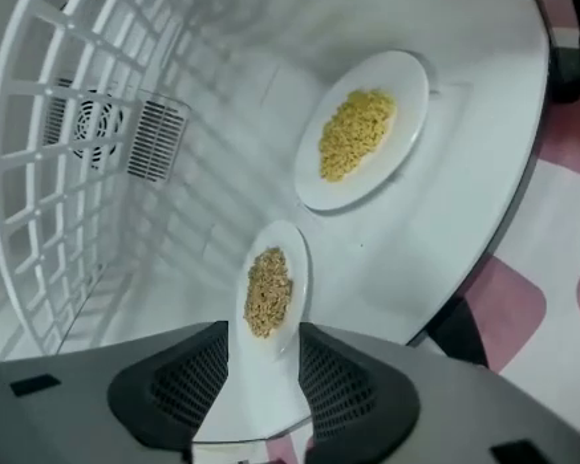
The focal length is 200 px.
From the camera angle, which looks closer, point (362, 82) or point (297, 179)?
point (362, 82)

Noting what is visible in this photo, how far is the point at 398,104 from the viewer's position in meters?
0.121

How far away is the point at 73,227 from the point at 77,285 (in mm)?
71

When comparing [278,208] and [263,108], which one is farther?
[278,208]

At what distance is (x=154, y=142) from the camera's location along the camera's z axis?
0.183m

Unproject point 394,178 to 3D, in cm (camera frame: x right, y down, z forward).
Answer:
(6.9, -3.5, 12.5)

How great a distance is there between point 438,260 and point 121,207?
1.011 ft

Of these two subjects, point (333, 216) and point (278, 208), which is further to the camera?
point (278, 208)

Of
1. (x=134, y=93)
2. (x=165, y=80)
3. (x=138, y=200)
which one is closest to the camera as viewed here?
(x=134, y=93)

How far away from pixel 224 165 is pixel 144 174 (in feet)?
0.324

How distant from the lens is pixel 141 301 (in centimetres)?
20.2

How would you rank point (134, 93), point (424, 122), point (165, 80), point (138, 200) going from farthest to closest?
point (138, 200), point (165, 80), point (134, 93), point (424, 122)

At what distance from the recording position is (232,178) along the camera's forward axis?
0.756ft

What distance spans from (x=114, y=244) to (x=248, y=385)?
0.807ft

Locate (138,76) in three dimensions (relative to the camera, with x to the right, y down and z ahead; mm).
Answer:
(-138, -151, 128)

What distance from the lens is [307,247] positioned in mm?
188

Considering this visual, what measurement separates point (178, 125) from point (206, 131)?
3.2 cm

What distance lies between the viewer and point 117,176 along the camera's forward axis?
17.6cm

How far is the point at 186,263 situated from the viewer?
0.860 ft

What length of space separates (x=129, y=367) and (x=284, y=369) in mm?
146

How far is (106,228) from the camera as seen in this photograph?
0.192 meters

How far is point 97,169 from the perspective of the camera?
162 mm

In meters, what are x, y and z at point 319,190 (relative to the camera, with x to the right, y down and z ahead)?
(0.026, -0.037, 0.178)
